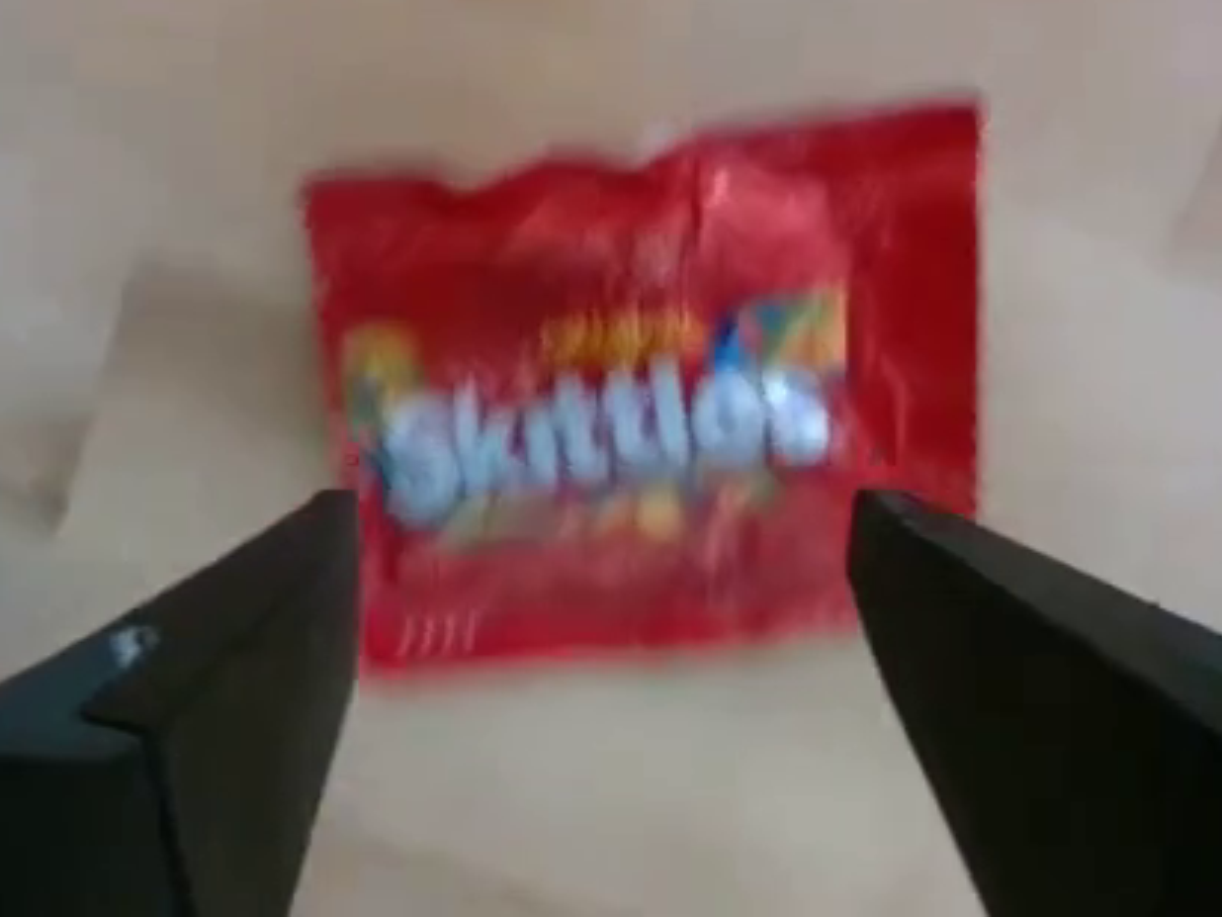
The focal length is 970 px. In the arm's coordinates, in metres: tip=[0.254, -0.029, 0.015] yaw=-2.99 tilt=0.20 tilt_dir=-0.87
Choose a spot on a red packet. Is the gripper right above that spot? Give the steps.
Red packet: at (651, 348)
Going straight down, the gripper lands at: (638, 480)
Offset right in the picture ≈ 0.001 m
Offset up in the picture ≈ 0.018 m
Picture right, in the arm's axes = (cos(yaw), sin(yaw)) = (cos(-2.99), sin(-2.99)) = (-0.989, -0.151)
Picture up, in the arm's axes = (-sin(yaw), cos(yaw)) = (0.151, -0.989)
Move = offset right * picture right + offset up * picture up = 0.001 * (-0.989, -0.151) + 0.018 * (0.151, -0.989) = (0.002, -0.018) m
Goal = tip + move = (0.254, -0.029) + (0.002, -0.018) = (0.256, -0.047) m
Length of the move = sqrt(0.002^2 + (-0.018)^2) = 0.018 m
Lined up (within 0.02 m)? 0.018 < 0.02, so yes
